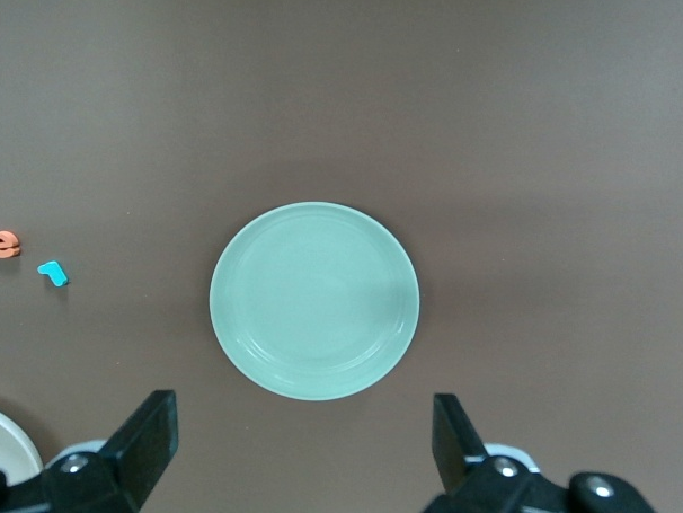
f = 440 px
Distance from the claw tips to the green plate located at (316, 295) is estimated at 27.2 cm.
